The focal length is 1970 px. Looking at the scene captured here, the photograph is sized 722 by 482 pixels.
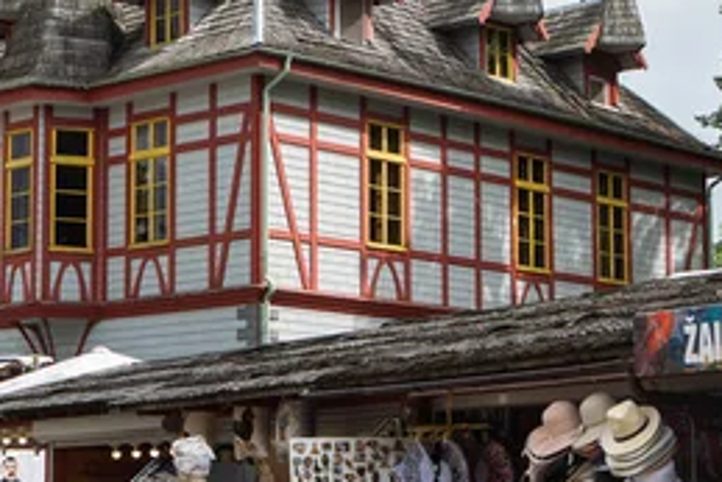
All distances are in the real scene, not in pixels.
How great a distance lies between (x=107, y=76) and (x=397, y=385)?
18.9 metres

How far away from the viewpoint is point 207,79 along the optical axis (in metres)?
28.4

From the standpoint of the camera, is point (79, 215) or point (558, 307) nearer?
point (558, 307)

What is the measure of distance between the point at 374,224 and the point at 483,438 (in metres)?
17.1

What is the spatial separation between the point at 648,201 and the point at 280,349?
1871cm

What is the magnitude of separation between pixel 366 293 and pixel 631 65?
8.40 metres

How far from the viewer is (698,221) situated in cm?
3554

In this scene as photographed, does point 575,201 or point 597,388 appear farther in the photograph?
point 575,201

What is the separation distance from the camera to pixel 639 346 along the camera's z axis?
9.54 metres

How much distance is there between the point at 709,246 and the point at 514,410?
23.8 metres

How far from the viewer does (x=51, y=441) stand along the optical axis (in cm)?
1869

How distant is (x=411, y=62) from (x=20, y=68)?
19.7ft

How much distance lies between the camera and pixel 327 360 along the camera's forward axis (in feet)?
44.5

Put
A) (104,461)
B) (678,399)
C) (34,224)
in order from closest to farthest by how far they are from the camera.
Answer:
1. (678,399)
2. (104,461)
3. (34,224)

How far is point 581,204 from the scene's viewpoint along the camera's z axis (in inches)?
1302

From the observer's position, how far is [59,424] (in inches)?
705

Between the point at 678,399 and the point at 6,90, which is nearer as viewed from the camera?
the point at 678,399

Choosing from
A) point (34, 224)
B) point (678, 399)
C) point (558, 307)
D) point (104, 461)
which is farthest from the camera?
point (34, 224)

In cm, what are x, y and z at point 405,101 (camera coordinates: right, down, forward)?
(67, -210, 2981)

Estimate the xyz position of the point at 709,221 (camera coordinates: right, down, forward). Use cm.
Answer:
(628, -35, 3586)

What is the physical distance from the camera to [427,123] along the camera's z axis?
30.5 metres

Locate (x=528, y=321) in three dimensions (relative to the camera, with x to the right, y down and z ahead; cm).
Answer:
(109, 53, 1295)

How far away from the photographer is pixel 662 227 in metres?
34.7
